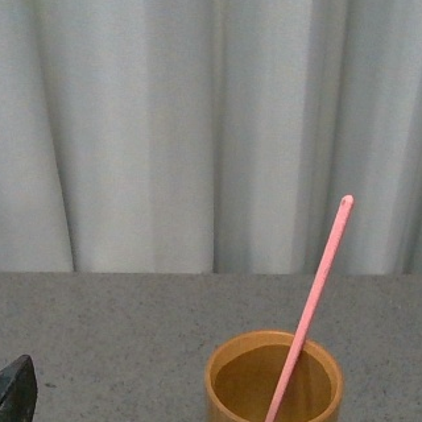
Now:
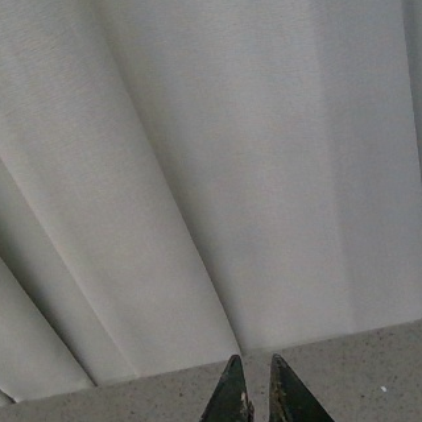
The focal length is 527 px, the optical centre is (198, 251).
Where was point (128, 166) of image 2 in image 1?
[25, 98]
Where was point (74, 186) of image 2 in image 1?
out of view
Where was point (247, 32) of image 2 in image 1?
[112, 38]
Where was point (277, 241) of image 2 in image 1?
[112, 184]
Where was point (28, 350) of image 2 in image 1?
out of view
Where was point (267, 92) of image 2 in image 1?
[118, 78]
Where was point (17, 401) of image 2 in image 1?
out of view
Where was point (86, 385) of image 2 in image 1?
out of view
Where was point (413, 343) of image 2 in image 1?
[188, 283]
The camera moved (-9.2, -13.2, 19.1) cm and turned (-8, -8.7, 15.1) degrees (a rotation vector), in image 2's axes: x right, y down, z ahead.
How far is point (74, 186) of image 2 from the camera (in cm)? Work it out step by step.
Same point in image 1: out of view, so can't triangulate
Depth ≈ 32.7 cm
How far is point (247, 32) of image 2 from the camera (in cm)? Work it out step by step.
Same point in image 1: (112, 38)
Lens distortion: small
Without the rotation = (112, 38) rotated by (8, 8.7, -15.1) degrees = (125, -25)
Shift in x = 125 - 247 = -122 px
Pixels from centre = 125 - 198 = -73 px
Depth = (focal length * move right - pixels from centre * move ahead) / shift = (527 * (-9.2) - (-73) * 19.1) / (-122) = (-4848.4 - (-1394.3)) / (-122) = -3454.1 / (-122) = 28.3 cm
